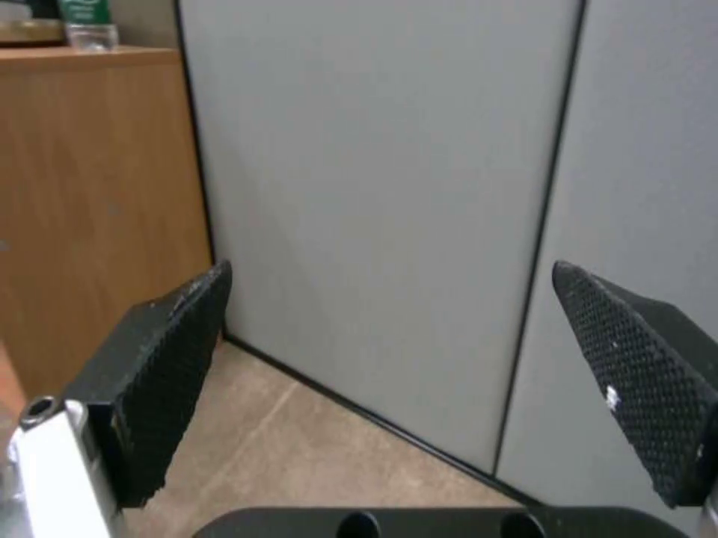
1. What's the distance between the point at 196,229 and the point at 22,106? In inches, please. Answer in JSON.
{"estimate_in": 11}
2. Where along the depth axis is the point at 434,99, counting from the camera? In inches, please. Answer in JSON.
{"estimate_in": 16}
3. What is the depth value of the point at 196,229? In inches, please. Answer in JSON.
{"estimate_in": 27}
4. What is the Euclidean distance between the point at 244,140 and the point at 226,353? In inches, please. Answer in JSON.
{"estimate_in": 14}
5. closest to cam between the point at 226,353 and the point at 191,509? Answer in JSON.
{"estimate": "point at 191,509"}
